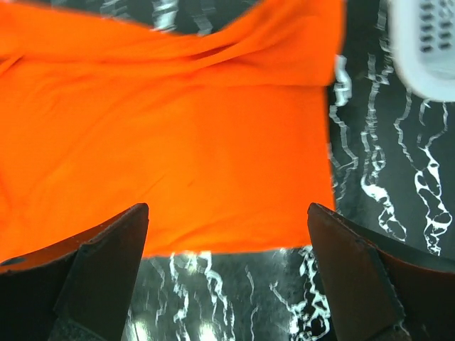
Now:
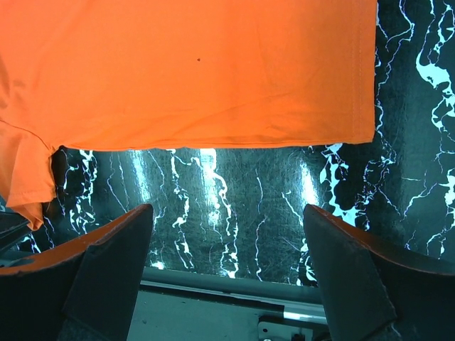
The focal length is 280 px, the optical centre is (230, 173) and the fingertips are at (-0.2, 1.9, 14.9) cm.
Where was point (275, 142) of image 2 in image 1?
[260, 246]
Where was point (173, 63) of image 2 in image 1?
[166, 188]
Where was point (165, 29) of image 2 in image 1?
[157, 163]
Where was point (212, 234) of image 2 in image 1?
[211, 324]
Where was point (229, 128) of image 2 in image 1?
[220, 236]
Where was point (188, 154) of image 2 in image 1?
[185, 258]
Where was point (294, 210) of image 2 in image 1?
[282, 300]
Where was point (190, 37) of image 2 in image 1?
[179, 168]
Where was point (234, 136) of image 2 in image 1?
[225, 242]
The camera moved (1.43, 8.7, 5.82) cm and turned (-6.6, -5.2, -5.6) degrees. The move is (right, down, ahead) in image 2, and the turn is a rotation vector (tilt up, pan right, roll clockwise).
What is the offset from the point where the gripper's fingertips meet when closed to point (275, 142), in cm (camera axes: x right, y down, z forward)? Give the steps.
In image 1: (260, 246)
Lens distortion: small
With the camera's turn undone = (260, 246) rotated by (6.6, 5.2, 5.6) degrees = (279, 217)
Parallax in y = 217 - 142 = 75 px
Pixels from centre = 217 - 173 = 44 px
Depth = (focal length * move down - pixels from centre * move ahead) / parallax = (280 * 8.7 - 44 * 5.82) / 75 = (2436 - 256.08) / 75 = 2179.92 / 75 = 29.1 cm
Right of the camera = (x - centre x) * depth / focal length = (275 - 230) * 29.1 / 280 = 4.7 cm
Down from the camera = (y - centre y) * depth / focal length = (142 - 173) * 29.1 / 280 = -3.2 cm
Offset = (right, down, depth) - fingertips = (4.7, -3.2, 29.1) - (-0.2, 1.9, 14.9) = (4.9, -5.1, 14.2) cm
Would the fingertips close on that exact spot? no
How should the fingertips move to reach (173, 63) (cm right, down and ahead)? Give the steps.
In image 1: (166, 188)
Lens distortion: small
With the camera's turn undone = (166, 188) rotated by (6.6, 5.2, 5.6) degrees = (193, 151)
Parallax in y = 151 - 63 = 88 px
Pixels from centre = 151 - 173 = -22 px
Depth = (focal length * move down - pixels from centre * move ahead) / parallax = (280 * 8.7 - (-22) * 5.82) / 88 = (2436 - (-128.04)) / 88 = 2564.04 / 88 = 29.1 cm
Right of the camera = (x - centre x) * depth / focal length = (173 - 230) * 29.1 / 280 = -5.9 cm
Down from the camera = (y - centre y) * depth / focal length = (63 - 173) * 29.1 / 280 = -11.4 cm
Offset = (right, down, depth) - fingertips = (-5.9, -11.4, 29.1) - (-0.2, 1.9, 14.9) = (-5.7, -13.3, 14.2) cm
Would the fingertips close on that exact spot? no
